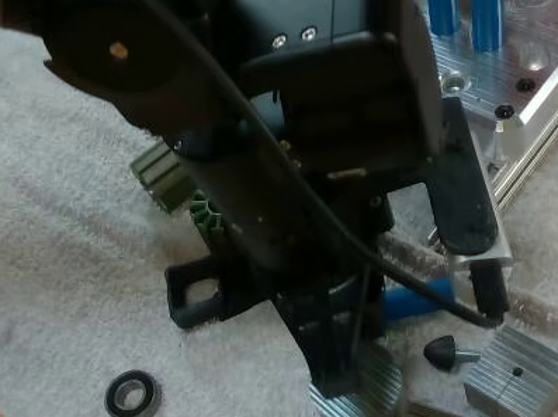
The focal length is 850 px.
Depth of the grey block at (519, 379) from the viewer? [m] Digits only.
=> 0.42
Depth of the surface at (85, 24) from the viewer? [m] Digits only.
=> 0.26
Depth of the surface at (106, 294) from the viewer? [m] Digits only.
=> 0.54
Depth of the surface at (190, 357) from the viewer? [m] Digits only.
=> 0.50
Depth of the surface at (408, 162) from the viewer? [m] Digits only.
=> 0.31
